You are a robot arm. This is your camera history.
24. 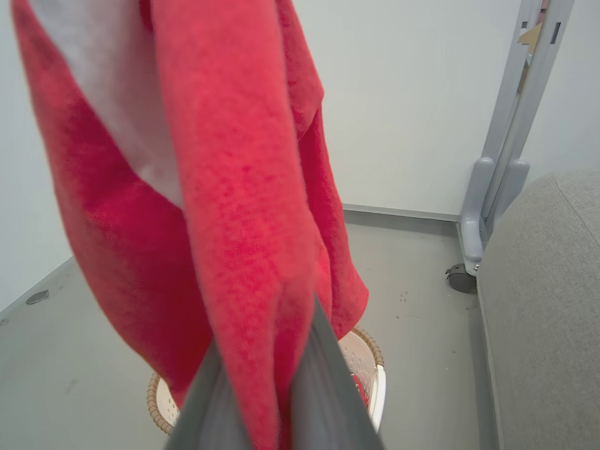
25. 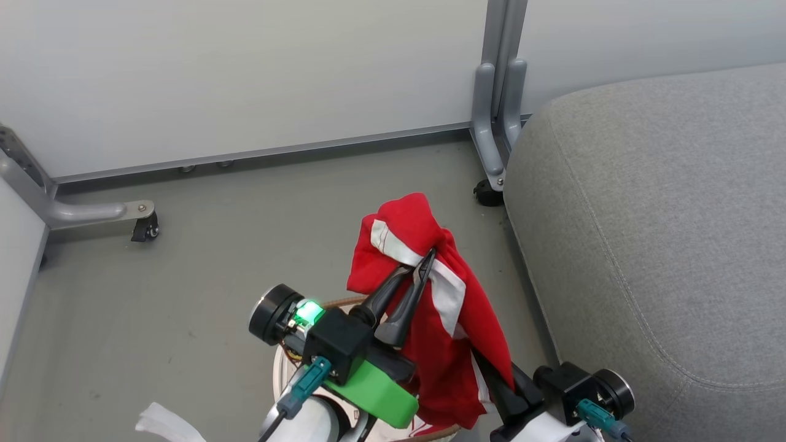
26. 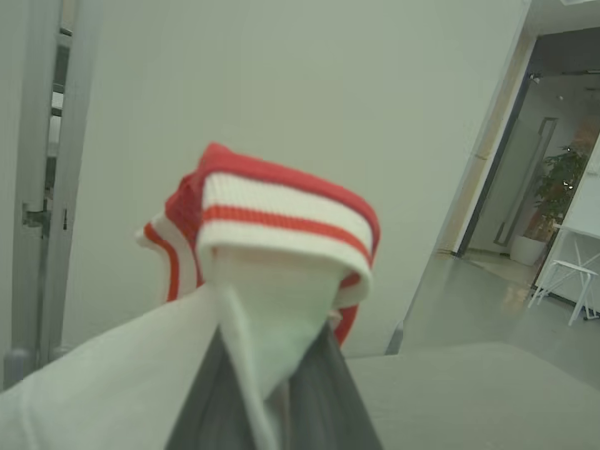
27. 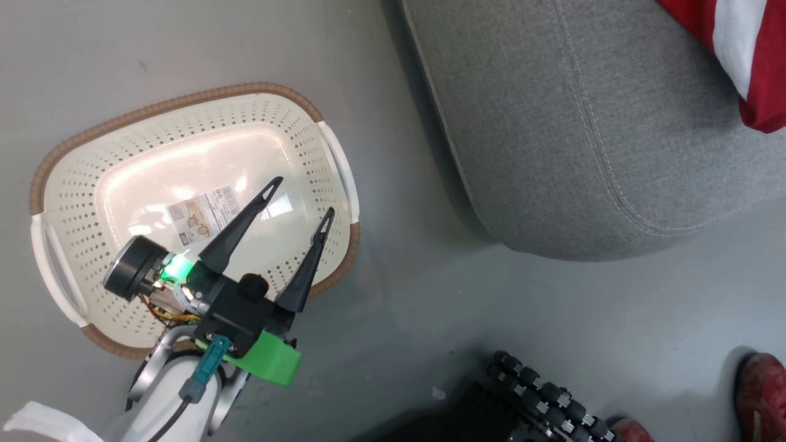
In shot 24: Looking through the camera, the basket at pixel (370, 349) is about 44.3 cm away.
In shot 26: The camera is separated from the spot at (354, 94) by 66.8 cm.
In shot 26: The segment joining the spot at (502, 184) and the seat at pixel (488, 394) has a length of 358.9 cm.
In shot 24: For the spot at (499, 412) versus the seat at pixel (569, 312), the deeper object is the spot at (499, 412).
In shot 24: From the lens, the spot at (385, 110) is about 73.0 cm away.
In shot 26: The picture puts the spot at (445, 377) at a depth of 56.9 cm.
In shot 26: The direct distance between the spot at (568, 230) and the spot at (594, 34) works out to 197.9 cm.
